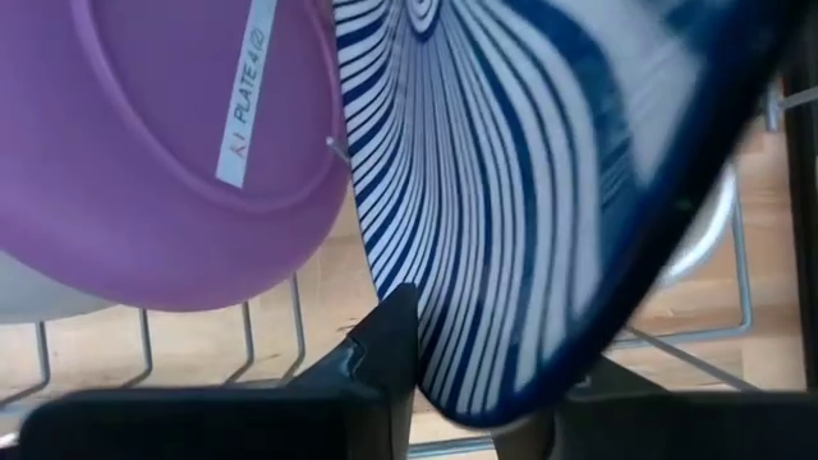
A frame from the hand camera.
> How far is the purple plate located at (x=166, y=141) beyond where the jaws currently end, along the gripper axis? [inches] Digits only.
1.6
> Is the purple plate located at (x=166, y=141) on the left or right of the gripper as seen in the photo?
left
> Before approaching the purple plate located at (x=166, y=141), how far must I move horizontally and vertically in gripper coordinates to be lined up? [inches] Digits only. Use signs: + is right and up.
-3.6, 1.4
